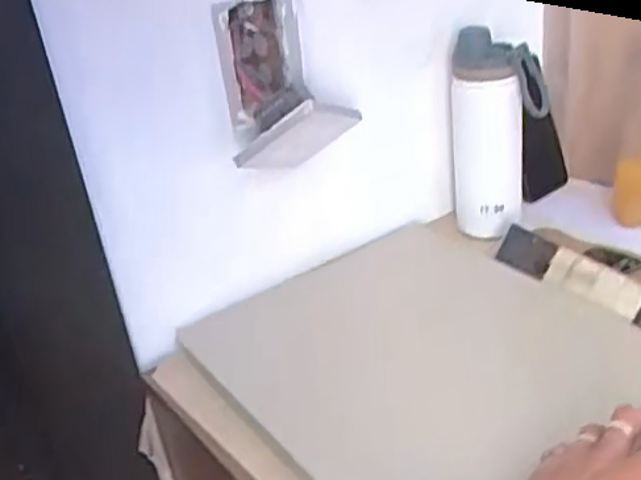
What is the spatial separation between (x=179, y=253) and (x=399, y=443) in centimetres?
38.8

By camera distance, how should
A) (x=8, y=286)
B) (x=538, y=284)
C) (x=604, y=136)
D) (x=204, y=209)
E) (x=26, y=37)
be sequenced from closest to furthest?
1. (x=26, y=37)
2. (x=8, y=286)
3. (x=538, y=284)
4. (x=204, y=209)
5. (x=604, y=136)

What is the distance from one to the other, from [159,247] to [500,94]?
1.598 feet

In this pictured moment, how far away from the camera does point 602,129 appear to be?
1.018 m

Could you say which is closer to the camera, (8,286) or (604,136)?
(8,286)

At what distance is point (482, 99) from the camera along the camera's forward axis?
2.678ft

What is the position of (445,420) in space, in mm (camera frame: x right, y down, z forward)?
(140, 202, 834)

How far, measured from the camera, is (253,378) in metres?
0.789

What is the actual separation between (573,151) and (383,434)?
1.587ft

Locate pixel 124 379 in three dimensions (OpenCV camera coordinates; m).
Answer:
(-0.182, 0.129, 0.690)

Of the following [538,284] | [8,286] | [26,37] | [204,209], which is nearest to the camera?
[26,37]

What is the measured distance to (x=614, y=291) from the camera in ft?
2.304

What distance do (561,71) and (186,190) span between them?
519 millimetres

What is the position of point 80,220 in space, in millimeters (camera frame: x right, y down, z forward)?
(-194, -16, 604)

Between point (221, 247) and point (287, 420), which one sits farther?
point (221, 247)

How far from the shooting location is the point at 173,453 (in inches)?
29.61

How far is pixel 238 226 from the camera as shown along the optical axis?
36.21 inches

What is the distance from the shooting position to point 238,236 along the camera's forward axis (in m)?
0.941

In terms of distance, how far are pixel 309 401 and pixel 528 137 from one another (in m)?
0.386

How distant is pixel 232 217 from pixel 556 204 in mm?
419

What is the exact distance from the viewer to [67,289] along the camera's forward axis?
2.085 ft

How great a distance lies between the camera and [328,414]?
0.813 metres

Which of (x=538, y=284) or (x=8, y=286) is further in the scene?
(x=538, y=284)
